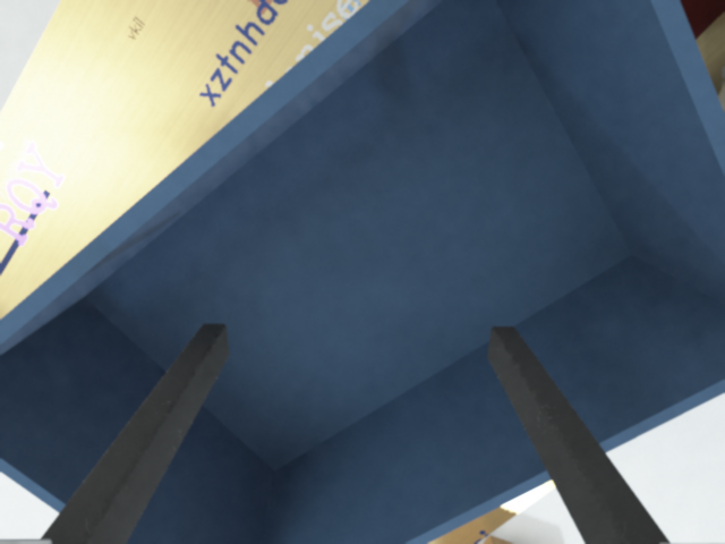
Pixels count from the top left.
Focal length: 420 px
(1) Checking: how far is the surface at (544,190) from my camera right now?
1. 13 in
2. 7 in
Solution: 2. 7 in
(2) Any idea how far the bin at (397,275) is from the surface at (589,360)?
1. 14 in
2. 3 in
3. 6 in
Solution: 2. 3 in
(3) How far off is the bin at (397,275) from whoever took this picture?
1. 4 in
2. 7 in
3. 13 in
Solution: 2. 7 in
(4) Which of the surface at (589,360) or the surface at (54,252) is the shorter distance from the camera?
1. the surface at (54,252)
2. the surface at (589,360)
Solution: 2. the surface at (589,360)
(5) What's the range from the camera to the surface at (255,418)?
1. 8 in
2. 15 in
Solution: 1. 8 in
